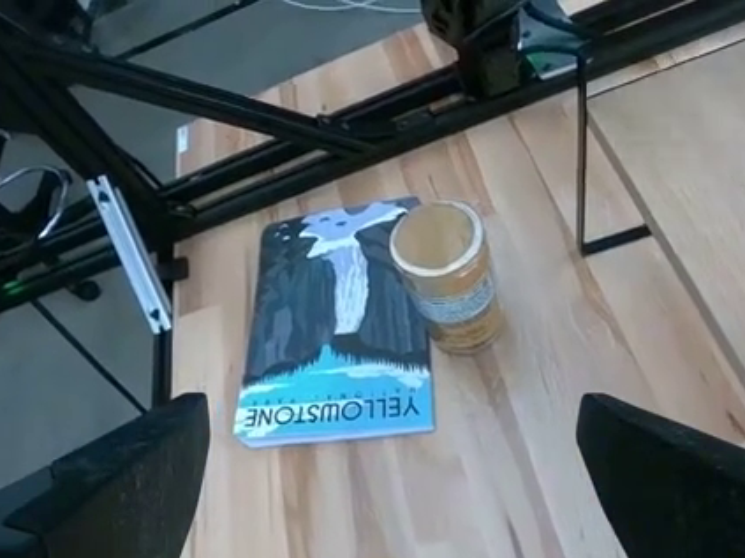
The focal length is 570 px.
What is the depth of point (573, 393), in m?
0.385
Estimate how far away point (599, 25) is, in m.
0.526
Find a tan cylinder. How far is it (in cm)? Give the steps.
Position in the image: (441, 249)
Opposite edges: (413, 295), (489, 257)
Size in the image = sqrt((489 - 413)^2 + (295 - 257)^2) = 85 px
True size: about 5.2 cm
Depth = focal length * true size / size in the image = 570 * 5.2 / 85 = 34.9 cm
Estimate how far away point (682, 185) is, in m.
0.271
